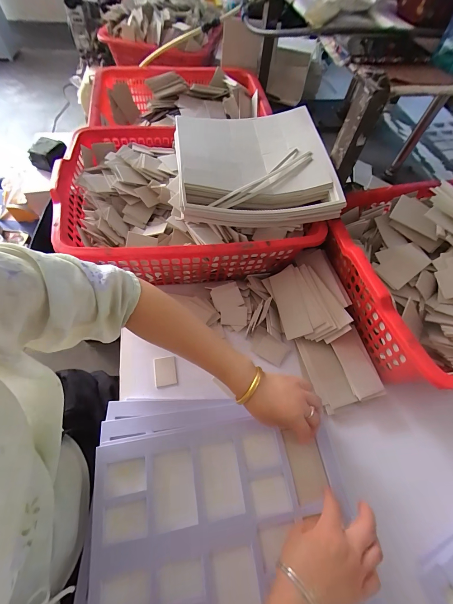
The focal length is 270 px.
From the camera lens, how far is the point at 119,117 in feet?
2.791

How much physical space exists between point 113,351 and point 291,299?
1.085m

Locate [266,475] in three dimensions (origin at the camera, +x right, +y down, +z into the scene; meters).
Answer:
(0.058, 0.253, 0.392)

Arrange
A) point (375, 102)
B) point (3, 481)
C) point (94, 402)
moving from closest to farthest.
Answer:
point (3, 481), point (375, 102), point (94, 402)

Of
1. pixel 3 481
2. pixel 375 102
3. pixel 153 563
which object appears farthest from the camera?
pixel 375 102

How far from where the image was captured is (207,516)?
1.194ft

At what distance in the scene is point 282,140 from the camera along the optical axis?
524mm

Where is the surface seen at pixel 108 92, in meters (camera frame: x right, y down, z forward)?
(-0.339, -0.600, 0.770)

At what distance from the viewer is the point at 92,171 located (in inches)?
21.57

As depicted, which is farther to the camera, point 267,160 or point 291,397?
point 267,160

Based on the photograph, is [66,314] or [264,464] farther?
[264,464]

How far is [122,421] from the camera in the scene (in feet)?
1.418

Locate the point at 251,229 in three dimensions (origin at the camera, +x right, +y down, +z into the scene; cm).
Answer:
(4.7, -13.4, 49.9)

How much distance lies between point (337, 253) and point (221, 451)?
409mm

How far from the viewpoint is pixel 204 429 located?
42.1cm

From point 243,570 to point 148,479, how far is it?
0.535 feet

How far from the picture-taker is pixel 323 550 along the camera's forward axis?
296 mm

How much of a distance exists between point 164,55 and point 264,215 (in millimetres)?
630

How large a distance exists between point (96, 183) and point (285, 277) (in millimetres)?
423

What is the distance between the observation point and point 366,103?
39.3 centimetres

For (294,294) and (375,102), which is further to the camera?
(294,294)

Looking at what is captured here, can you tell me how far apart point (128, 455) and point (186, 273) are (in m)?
0.323

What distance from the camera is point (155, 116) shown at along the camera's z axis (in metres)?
0.754
